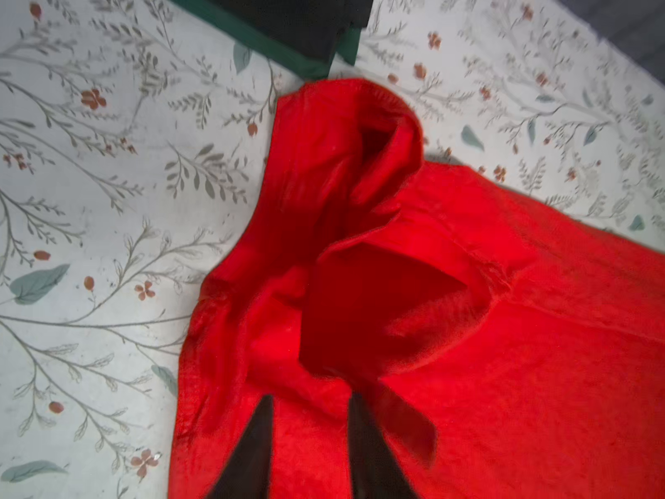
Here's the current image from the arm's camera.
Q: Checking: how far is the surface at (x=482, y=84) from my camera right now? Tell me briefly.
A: The surface at (x=482, y=84) lies at roughly 30.9 centimeters from the camera.
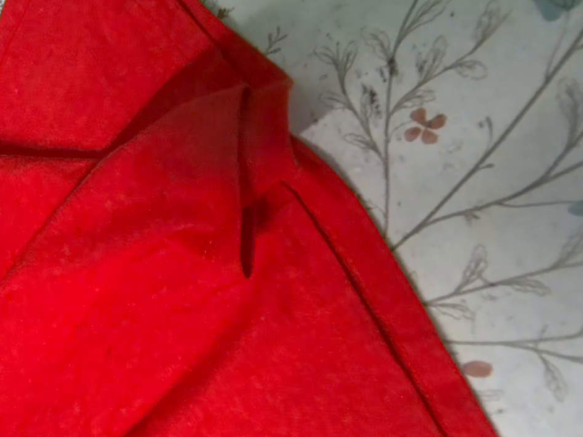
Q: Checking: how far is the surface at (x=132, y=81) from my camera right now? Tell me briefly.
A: The surface at (x=132, y=81) lies at roughly 19.5 centimeters from the camera.
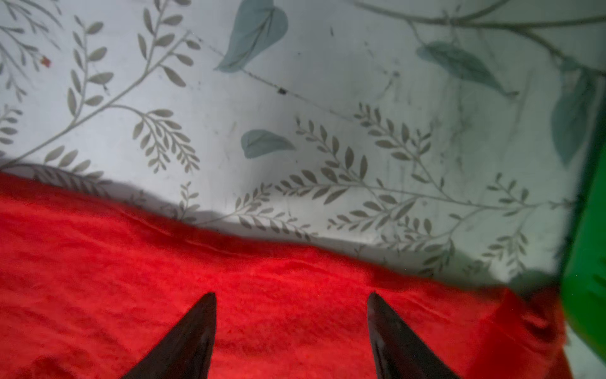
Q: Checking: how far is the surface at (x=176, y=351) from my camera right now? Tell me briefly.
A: The surface at (x=176, y=351) lies at roughly 6.4 centimeters from the camera.
